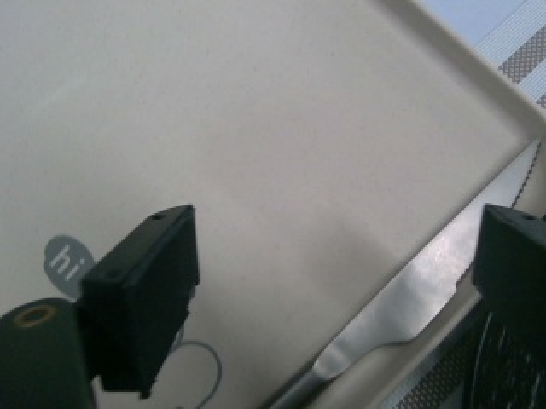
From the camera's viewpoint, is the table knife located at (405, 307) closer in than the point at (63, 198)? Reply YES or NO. YES.
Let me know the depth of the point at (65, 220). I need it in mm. 160 mm or so.
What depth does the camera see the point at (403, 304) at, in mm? It's about 140 mm away.
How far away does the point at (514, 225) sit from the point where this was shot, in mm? It's 78 mm away.
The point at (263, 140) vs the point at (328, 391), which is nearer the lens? The point at (328, 391), it seems.
